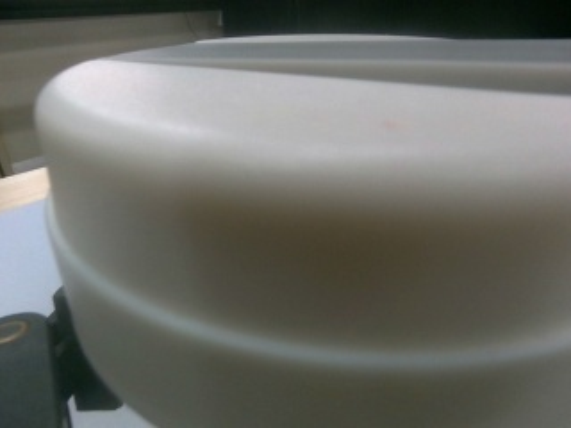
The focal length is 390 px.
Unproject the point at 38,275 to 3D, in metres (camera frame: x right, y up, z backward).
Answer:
(-0.138, -0.034, -0.212)

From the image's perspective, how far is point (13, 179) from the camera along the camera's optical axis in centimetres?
34.2

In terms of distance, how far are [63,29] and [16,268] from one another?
4.250ft

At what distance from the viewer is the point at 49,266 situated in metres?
0.219

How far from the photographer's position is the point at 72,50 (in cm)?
125.1

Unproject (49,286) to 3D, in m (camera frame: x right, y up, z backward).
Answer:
(-0.128, -0.039, -0.206)

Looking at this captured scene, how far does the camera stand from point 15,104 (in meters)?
1.189

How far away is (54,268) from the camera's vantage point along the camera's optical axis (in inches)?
8.60

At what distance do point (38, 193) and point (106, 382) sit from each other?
12.26 inches

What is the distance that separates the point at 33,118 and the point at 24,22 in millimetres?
286

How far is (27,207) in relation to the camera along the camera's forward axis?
0.880 feet

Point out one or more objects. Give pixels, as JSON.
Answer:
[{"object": "white lid", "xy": [364, 222]}]

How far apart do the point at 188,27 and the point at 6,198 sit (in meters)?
1.447

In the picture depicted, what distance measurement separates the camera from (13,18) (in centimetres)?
104.7

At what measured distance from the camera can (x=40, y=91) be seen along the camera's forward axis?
1226 millimetres
